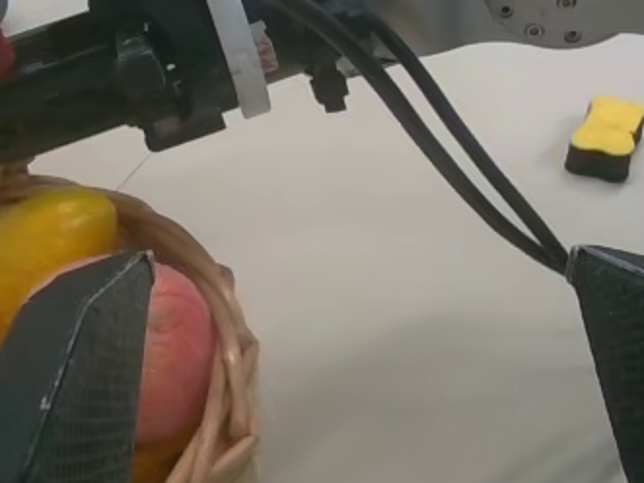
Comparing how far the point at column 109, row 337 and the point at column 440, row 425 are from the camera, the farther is the point at column 440, row 425.
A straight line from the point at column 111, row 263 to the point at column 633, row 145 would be 43.2 cm long.
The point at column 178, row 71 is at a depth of 23.9 cm.
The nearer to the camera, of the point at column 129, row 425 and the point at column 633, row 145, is the point at column 129, row 425.
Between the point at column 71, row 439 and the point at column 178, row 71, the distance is 18.6 cm.
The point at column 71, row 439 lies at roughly 6.8 cm from the camera.
